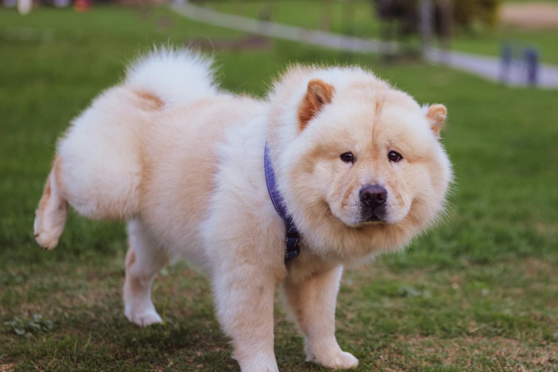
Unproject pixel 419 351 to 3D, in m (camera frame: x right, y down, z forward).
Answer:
(0.83, 0.98, 4.15)

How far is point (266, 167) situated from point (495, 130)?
9410 mm

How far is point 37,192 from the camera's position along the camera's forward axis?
284 inches

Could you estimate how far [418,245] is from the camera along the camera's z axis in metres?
6.27

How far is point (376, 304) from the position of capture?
4.97m

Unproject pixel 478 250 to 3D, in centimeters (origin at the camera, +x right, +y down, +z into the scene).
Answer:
(173, 56, 611)

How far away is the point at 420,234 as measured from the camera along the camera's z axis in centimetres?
360

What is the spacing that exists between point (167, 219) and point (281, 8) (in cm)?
6578

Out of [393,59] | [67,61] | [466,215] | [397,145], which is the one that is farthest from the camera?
[393,59]

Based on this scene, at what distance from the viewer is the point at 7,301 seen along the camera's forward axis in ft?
15.3

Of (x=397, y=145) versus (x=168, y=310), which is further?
(x=168, y=310)

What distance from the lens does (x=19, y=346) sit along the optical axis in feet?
12.9

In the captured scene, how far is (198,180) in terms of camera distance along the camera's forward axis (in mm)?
3789

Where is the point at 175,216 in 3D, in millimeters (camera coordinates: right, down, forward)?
(-574, 166, 3871)

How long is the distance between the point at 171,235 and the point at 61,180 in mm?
818

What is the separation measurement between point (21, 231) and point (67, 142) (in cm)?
212

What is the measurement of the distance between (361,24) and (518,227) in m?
39.2

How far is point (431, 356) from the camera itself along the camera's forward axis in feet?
13.4

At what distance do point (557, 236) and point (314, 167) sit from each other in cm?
401

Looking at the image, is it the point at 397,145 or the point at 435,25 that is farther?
the point at 435,25

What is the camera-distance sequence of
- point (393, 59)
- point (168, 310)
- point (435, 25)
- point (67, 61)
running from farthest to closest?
point (435, 25) > point (393, 59) > point (67, 61) > point (168, 310)

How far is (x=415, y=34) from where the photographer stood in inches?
1665

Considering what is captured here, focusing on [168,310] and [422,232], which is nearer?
[422,232]
